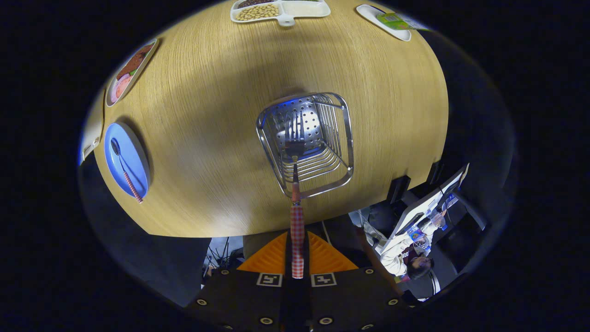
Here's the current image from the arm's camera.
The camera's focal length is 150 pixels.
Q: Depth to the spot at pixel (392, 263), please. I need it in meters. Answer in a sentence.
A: The spot at pixel (392, 263) lies at roughly 0.599 m from the camera.
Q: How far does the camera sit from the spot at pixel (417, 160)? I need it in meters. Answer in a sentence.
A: The spot at pixel (417, 160) has a depth from the camera of 0.310 m.
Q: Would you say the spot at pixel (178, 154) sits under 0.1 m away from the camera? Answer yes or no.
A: No
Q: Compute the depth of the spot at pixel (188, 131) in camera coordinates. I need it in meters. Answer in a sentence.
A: From the lens, the spot at pixel (188, 131) is about 0.182 m away.
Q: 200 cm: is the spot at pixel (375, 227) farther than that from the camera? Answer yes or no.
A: No
